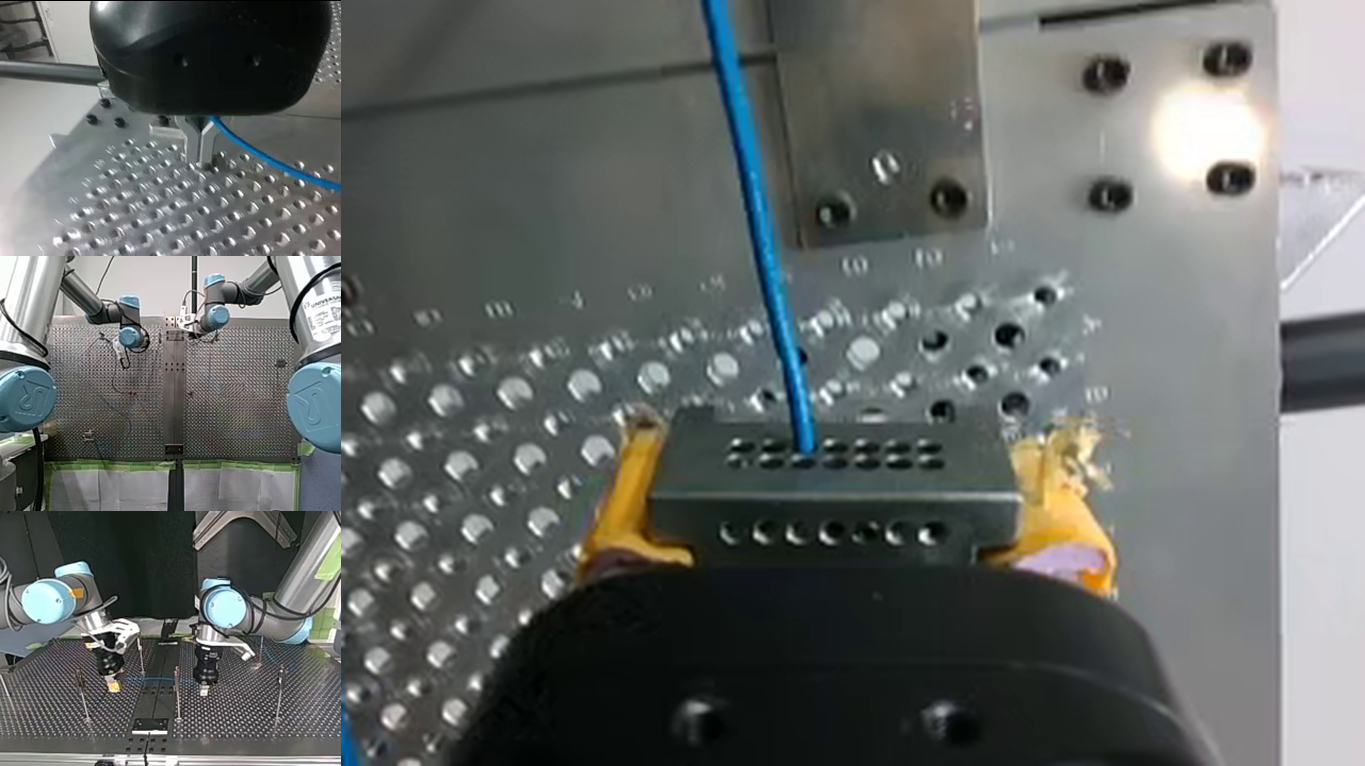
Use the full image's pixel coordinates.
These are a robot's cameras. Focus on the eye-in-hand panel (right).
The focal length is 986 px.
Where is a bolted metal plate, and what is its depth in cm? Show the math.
Location: (877, 100)
Endpoints: (786, 124), (981, 112)
Size in pixels = √((981 - 786)² + (124 - 112)²) = 195 px
Real size ≈ 5.0 cm
Distance from the camera = focal length × real size / size in pixels = 986 × 5.0 / 195 = 25.3 cm
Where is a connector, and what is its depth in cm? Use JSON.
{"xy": [824, 493], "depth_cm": 11.4}
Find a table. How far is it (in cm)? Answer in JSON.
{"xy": [381, 431], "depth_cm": 28.9}
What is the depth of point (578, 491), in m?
0.293
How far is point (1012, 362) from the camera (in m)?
0.277
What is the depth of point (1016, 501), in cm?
11.3
